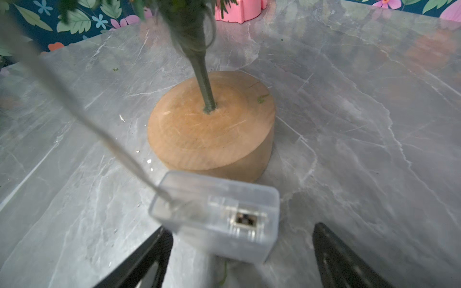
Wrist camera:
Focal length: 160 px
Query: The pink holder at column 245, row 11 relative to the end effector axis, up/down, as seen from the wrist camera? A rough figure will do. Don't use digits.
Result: seventeen centimetres up
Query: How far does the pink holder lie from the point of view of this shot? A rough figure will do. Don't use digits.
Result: thirty-six centimetres
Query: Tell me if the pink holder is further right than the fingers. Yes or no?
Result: yes
